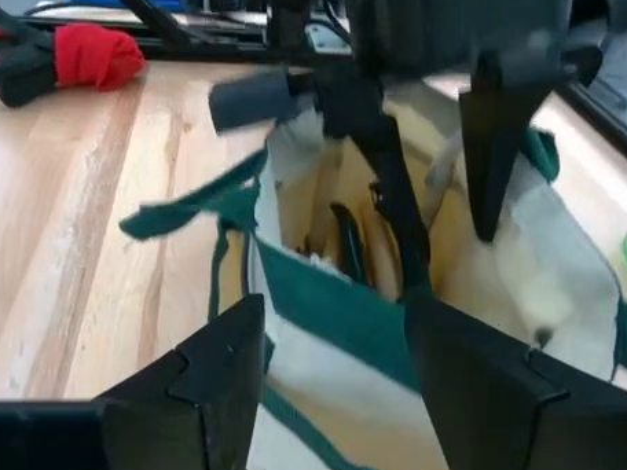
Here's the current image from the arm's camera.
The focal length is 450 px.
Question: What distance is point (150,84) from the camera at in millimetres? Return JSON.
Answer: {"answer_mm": 504}

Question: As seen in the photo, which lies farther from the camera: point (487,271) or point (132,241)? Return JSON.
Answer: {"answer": "point (132,241)"}

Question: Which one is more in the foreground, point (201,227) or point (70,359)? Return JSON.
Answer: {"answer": "point (70,359)"}

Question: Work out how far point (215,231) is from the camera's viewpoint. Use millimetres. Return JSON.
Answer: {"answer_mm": 351}

